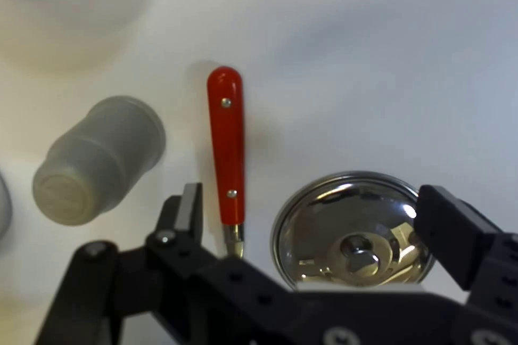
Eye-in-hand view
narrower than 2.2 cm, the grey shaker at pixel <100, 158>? nope
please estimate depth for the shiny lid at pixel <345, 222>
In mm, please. roughly 216 mm
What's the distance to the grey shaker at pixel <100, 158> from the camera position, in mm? roughly 165 mm
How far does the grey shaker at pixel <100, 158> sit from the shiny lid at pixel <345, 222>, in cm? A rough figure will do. roughly 13 cm
